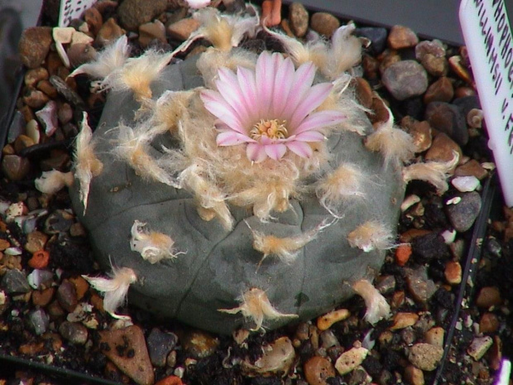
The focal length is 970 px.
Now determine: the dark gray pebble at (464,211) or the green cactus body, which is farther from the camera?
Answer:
the dark gray pebble
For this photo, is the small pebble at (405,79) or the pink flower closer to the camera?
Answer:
the pink flower
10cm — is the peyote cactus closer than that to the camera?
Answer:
no
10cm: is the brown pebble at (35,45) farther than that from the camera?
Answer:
yes
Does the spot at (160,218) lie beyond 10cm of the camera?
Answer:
yes
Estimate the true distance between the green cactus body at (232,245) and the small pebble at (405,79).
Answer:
roughly 8.3cm
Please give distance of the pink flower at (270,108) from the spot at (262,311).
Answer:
roughly 4.3cm
